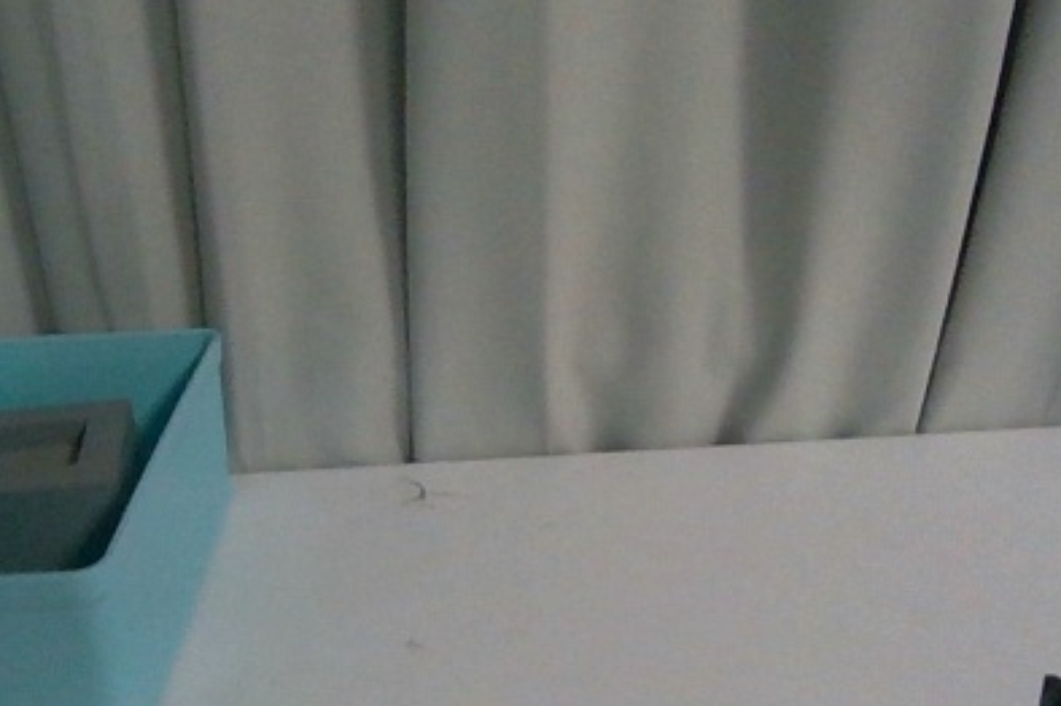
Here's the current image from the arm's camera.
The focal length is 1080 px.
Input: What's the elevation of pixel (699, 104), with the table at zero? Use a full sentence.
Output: Pixel (699, 104) is 21.3 cm above the table.
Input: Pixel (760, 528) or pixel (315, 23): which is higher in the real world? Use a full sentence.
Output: Of pixel (760, 528) and pixel (315, 23), pixel (315, 23) is higher.
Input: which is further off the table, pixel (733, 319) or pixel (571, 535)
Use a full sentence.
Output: The one that's higher is pixel (733, 319).
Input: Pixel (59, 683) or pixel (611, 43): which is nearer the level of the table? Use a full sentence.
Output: The one that's lower is pixel (59, 683).
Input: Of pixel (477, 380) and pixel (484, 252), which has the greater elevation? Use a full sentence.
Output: Of pixel (477, 380) and pixel (484, 252), pixel (484, 252) is higher.
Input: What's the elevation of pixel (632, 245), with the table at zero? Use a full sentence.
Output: Relative to the table, the height of pixel (632, 245) is 13.4 cm.
